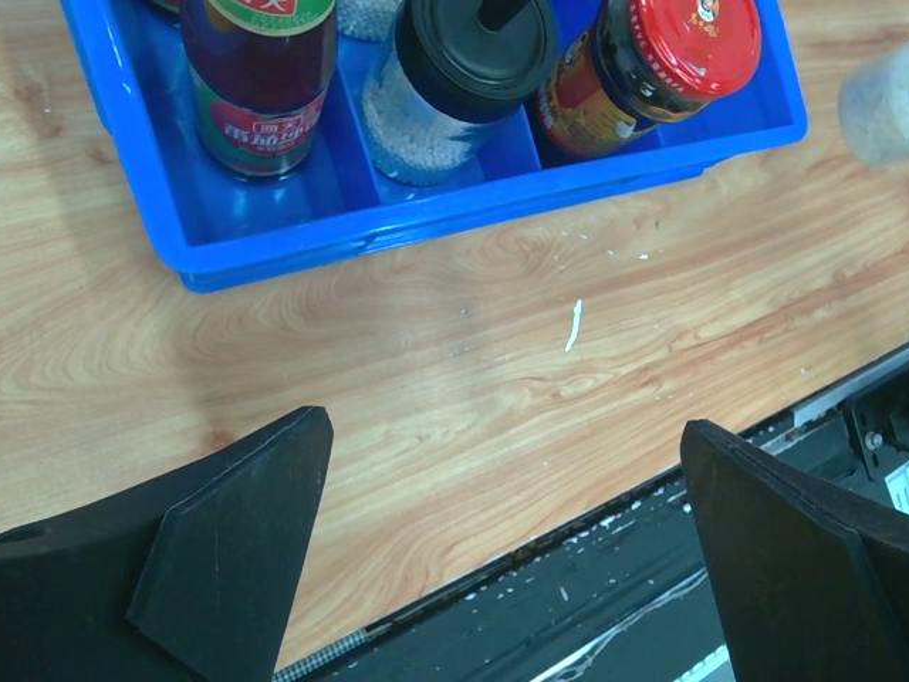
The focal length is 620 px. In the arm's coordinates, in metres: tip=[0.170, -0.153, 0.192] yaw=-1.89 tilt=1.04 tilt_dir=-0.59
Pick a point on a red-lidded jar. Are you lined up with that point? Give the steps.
Red-lidded jar: at (668, 53)
Where the gripper would land if lowered vertically: (355, 415)
Gap right in the picture ≈ 0.087 m
Gap up in the picture ≈ 0.144 m
Picture right, in the arm's axes = (cos(yaw), sin(yaw)) = (cos(-1.89), sin(-1.89)) = (-0.314, -0.949)
Picture up, in the arm's axes = (-sin(yaw), cos(yaw)) = (0.949, -0.314)
Move = gap right × picture right + gap up × picture up = 0.087 × (-0.314, -0.949) + 0.144 × (0.949, -0.314) = (0.109, -0.128) m
Goal = tip + move = (0.170, -0.153) + (0.109, -0.128) = (0.279, -0.281) m
Distance to move = √(0.109² + (-0.128)²) = 0.168 m
Lined up (within 0.02 m)? 0.168 ≥ 0.02, so no
